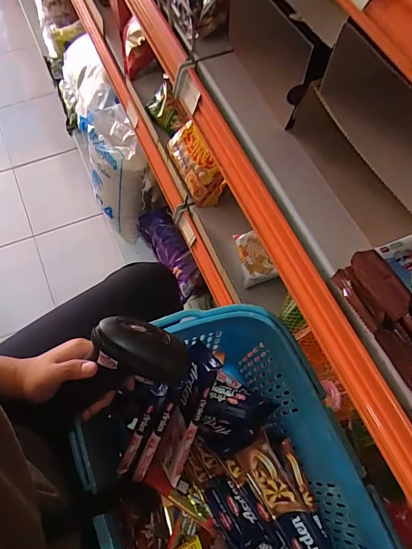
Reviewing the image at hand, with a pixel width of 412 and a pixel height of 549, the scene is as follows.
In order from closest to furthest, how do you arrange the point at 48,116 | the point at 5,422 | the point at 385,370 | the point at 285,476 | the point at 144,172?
the point at 5,422 → the point at 385,370 → the point at 285,476 → the point at 144,172 → the point at 48,116

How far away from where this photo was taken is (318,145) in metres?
0.395

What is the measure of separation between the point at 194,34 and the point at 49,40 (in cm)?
109.8

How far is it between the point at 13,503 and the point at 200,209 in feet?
1.721

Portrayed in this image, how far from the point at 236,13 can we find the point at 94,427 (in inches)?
22.21

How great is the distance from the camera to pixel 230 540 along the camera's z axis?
0.439 meters

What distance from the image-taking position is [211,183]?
640 mm

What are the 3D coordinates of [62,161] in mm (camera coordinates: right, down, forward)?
(-538, -414, 1387)

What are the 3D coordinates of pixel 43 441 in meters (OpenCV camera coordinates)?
(-0.172, 0.177, 0.363)

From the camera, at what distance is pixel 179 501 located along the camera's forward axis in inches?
18.19

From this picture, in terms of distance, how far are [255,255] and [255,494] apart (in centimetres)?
34.0

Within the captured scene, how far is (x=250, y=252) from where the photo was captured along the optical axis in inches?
23.75

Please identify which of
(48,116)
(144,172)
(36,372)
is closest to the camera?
(36,372)

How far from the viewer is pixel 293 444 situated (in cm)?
49.8

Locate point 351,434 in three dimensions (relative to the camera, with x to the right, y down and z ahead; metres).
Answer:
(0.172, 0.194, 0.453)

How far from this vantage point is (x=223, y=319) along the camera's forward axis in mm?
464

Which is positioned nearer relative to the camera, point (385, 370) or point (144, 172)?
point (385, 370)

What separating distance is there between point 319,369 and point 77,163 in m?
1.181

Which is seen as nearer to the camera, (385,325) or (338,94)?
(385,325)

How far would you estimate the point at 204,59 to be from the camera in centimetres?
45.5

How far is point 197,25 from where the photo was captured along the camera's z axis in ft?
1.429

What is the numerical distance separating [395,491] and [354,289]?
0.954 feet

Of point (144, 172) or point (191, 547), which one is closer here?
point (191, 547)
